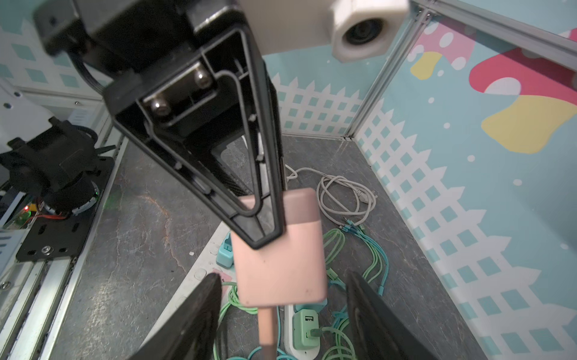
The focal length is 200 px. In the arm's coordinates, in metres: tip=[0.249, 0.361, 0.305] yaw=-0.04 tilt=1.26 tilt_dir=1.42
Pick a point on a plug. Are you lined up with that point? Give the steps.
Plug: at (281, 265)
Going straight down, the gripper lands at: (281, 287)
Error right in the image ≈ -0.004 m
Error up in the image ≈ 0.004 m
Image right, in the arm's axes = (cos(yaw), sin(yaw)) = (cos(-0.04), sin(-0.04)) = (0.999, -0.040)
Image up, in the arm's axes = (-sin(yaw), cos(yaw)) = (0.040, 0.999)
Move = error right × image right + error up × image up = -0.004 × (0.999, -0.040) + 0.004 × (0.040, 0.999) = (-0.004, 0.004) m
Goal = tip + move = (0.249, 0.361) + (-0.004, 0.004) = (0.245, 0.365) m
Distance to move = √((-0.004)² + 0.004²) = 0.006 m
Lined up (within 0.02 m)? 0.006 < 0.02, so yes
